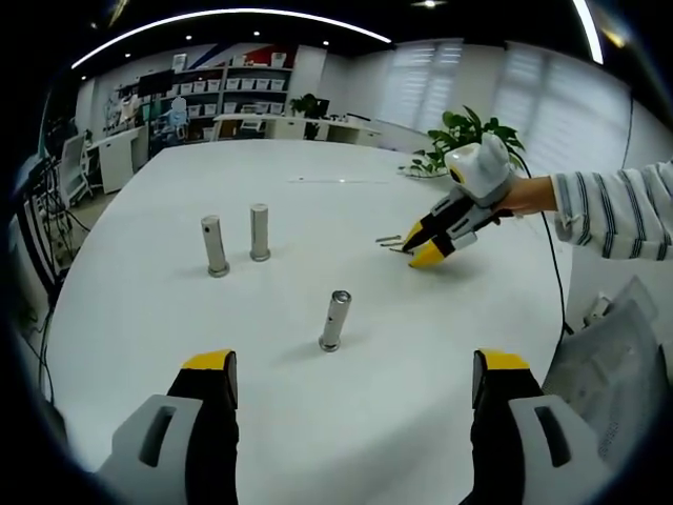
Find the distance between the spot at pixel (x=384, y=182) and the camera. around 0.621 m
the depth at the spot at pixel (x=328, y=140)? around 3.736 m
Say the depth of the spot at pixel (x=530, y=279). around 0.376 m
What's the distance from my viewpoint to the spot at pixel (x=421, y=215)? around 0.478 m
